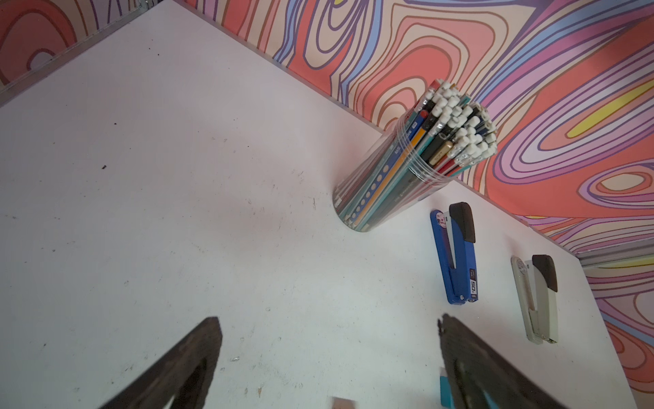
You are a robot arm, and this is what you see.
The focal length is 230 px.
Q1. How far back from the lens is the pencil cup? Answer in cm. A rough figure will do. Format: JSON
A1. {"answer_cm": 24}

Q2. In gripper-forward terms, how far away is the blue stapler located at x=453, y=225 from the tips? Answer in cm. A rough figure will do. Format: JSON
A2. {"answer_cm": 26}

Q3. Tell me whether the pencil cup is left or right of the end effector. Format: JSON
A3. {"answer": "right"}

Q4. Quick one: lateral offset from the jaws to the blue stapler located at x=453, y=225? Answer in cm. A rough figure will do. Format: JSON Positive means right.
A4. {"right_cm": 21}

